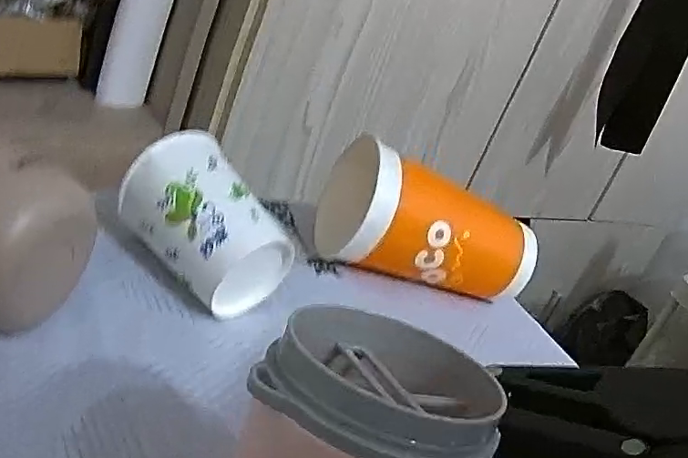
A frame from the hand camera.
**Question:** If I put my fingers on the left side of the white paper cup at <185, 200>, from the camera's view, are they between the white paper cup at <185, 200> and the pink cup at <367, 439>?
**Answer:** no

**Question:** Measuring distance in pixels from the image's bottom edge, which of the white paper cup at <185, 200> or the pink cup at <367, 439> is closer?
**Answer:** the pink cup

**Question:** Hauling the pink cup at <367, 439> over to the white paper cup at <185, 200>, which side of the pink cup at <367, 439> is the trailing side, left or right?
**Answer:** right

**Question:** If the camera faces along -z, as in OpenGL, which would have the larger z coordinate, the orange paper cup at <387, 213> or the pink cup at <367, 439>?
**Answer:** the pink cup

